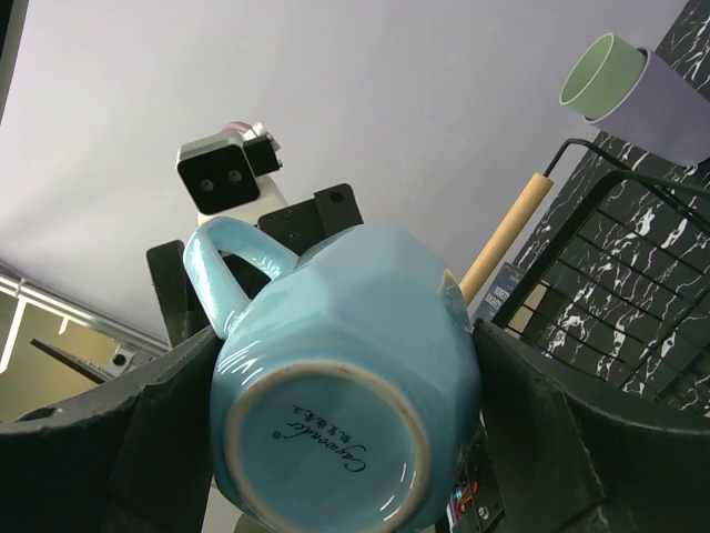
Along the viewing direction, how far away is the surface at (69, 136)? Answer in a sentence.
In this image, the depth of the surface at (69, 136) is roughly 0.765 m.
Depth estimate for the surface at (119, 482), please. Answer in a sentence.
Relative to the camera, the surface at (119, 482) sits at a depth of 0.075 m.
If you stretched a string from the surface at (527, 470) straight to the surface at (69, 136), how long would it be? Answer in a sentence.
distance from the surface at (527, 470) to the surface at (69, 136) is roughly 0.913 m
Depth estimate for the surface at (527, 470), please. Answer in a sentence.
The scene depth at the surface at (527, 470) is 0.101 m.
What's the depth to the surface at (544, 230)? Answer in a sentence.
The scene depth at the surface at (544, 230) is 0.728 m.
